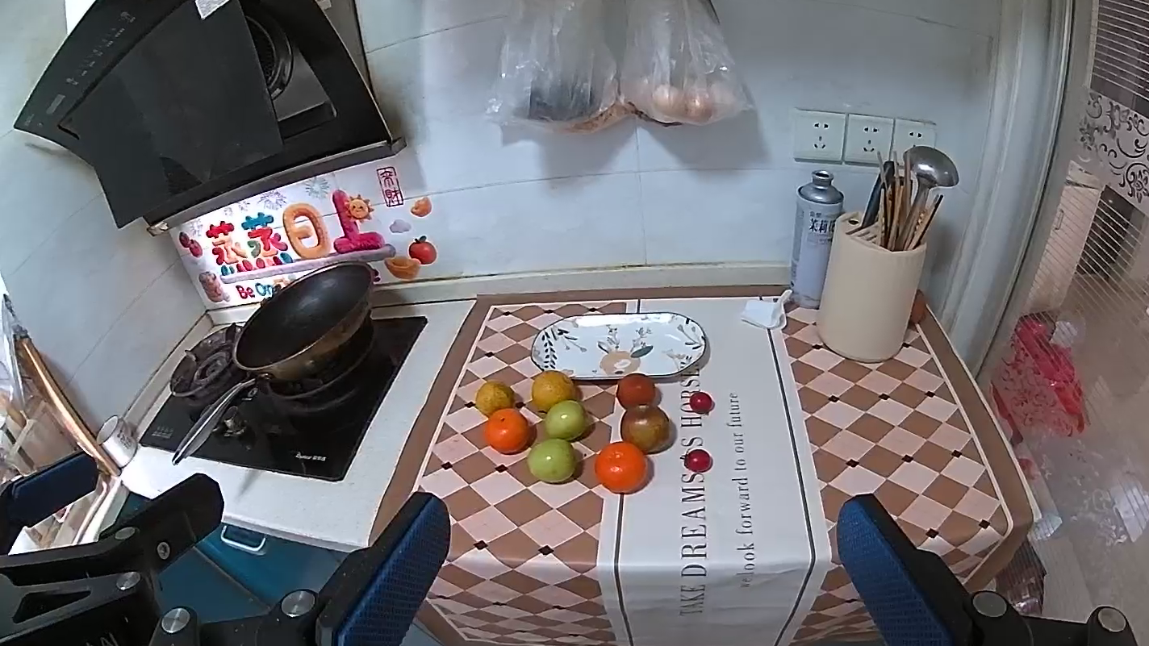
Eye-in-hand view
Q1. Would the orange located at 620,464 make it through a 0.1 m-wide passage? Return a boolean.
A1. True

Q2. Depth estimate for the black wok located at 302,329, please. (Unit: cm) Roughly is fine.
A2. About 82 cm.

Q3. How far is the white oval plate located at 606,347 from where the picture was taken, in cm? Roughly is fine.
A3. About 82 cm.

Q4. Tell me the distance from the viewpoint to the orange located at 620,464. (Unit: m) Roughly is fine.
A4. About 0.60 m.

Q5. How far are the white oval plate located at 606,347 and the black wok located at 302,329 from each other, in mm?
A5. About 613 mm.

